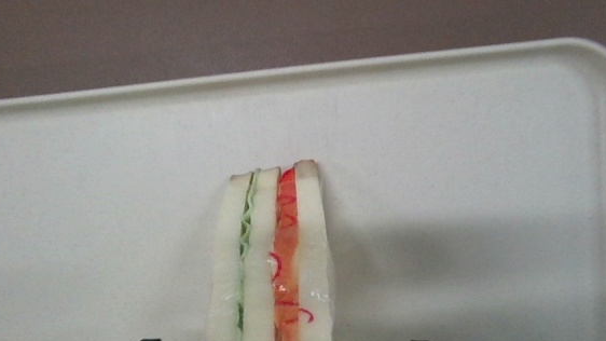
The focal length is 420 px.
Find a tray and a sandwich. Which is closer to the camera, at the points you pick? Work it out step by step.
Tray: pixel (491, 219), depth ~ 22.5 cm
Sandwich: pixel (273, 316), depth ~ 15.3 cm
Depths: 15.3 < 22.5
Closer: sandwich
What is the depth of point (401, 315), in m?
0.23
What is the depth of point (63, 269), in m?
0.23
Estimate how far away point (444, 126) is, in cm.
22.1
